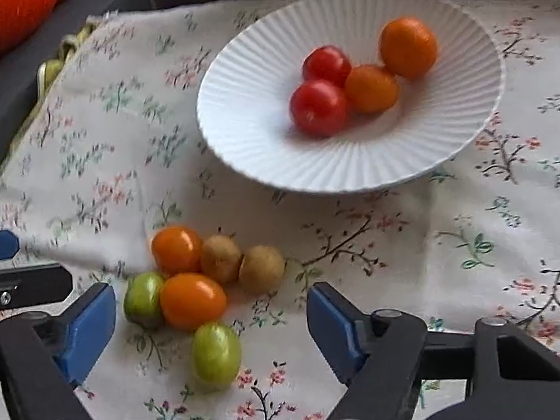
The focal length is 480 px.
1. Pushing the larger orange fruit seen at x=193, y=299 in a straight line until it touches the tomato seen at x=318, y=103: which way does the larger orange fruit seen at x=193, y=299 travel in the camera's view, right or left?
Right
2. For the larger orange fruit seen at x=193, y=299 to come late in a sideways sweep across the picture, which side should the sweep start on, right or left?
Right
